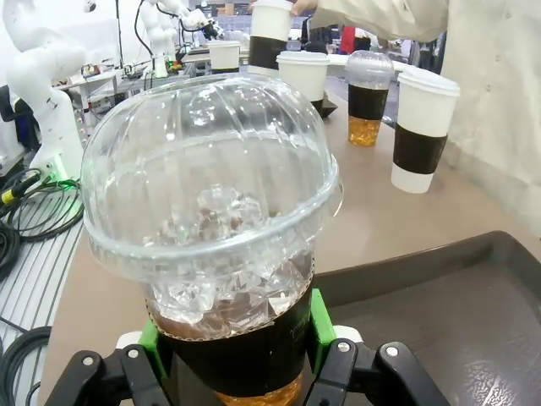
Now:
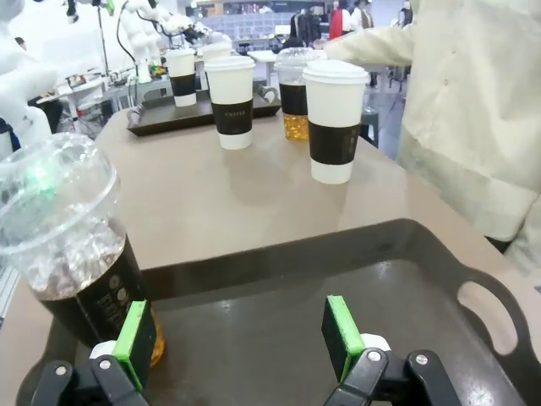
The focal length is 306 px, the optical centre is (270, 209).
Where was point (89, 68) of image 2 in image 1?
[103, 59]
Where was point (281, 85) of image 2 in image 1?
[353, 87]
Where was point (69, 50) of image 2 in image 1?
[84, 39]
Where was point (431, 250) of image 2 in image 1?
[522, 261]
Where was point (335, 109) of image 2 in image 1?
[430, 118]
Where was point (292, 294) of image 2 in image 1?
[419, 307]
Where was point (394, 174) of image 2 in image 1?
[463, 186]
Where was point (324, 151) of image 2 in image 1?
[411, 160]
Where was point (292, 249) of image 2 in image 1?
[417, 260]
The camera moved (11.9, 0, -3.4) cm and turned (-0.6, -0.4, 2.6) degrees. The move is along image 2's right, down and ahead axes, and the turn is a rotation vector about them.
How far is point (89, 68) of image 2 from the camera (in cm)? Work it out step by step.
In image 1: (103, 59)
Lens distortion: too large to triangulate
Depth: about 204.7 cm
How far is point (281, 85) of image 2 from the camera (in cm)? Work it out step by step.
In image 1: (353, 87)
Lens distortion: too large to triangulate
Depth: about 53.6 cm
